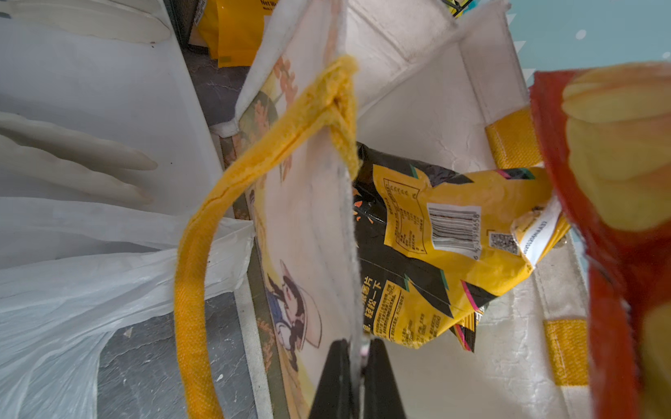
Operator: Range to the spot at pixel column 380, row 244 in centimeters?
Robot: 18.0 centimeters
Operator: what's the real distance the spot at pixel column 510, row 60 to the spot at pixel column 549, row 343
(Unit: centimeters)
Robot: 16.9 centimeters
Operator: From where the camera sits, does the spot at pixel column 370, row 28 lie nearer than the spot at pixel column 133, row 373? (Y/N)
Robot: Y
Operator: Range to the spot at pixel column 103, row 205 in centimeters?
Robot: 19.9 centimeters
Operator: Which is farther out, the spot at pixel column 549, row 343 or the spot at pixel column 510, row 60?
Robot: the spot at pixel column 549, row 343
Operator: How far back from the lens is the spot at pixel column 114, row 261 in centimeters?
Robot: 19.2 centimeters
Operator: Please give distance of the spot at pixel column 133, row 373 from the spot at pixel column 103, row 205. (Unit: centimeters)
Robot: 11.4 centimeters
